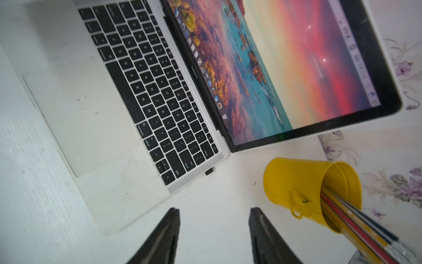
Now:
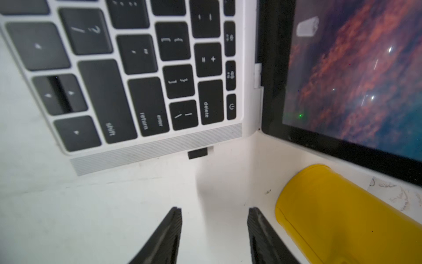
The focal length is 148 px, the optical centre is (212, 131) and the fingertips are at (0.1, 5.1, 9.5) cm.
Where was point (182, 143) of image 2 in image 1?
[201, 169]
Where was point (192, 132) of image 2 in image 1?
[204, 163]
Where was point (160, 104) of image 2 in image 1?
[190, 157]
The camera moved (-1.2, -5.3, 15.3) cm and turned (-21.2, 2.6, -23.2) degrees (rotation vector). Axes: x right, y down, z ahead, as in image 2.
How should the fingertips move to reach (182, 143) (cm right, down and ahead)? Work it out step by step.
Match in image 1: (201, 169)
Lens distortion: small
Corrected for the turn = (201, 169) rotated by (21.2, -2.6, 23.2) degrees = (192, 106)
Disparity in y = 106 - 143 = -37 px
Pixels from centre = 106 - 131 = -25 px
Depth = (focal length × move down - pixels from centre × move ahead) / disparity = (148 × (-5.3) - (-25) × 15.3) / (-37) = (-784.4 - (-382.5)) / (-37) = -401.9 / (-37) = 10.9 cm
Right of the camera = (x - centre x) × depth / focal length = (182 - 212) × 10.9 / 148 = -2.2 cm
Down from the camera = (y - centre y) × depth / focal length = (143 - 131) × 10.9 / 148 = 0.9 cm
From the fingertips = (right, down, depth) - fingertips = (-2.2, 0.9, 10.9) - (0.1, 5.1, 9.5) = (-2.3, -4.2, 1.4) cm
Between the fingers? no
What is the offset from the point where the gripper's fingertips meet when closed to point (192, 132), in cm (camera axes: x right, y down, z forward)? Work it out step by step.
Match in image 1: (204, 163)
Lens distortion: small, but non-square pixels can throw off triangulation
Estimated depth ≈ 10.1 cm
Right of the camera = (x - centre x) × depth / focal length = (192 - 212) × 10.1 / 148 = -1.4 cm
Down from the camera = (y - centre y) × depth / focal length = (132 - 131) × 10.1 / 148 = 0.1 cm
From the fingertips = (right, down, depth) - fingertips = (-1.4, 0.1, 10.1) - (0.1, 5.1, 9.5) = (-1.5, -5.0, 0.6) cm
Between the fingers? no
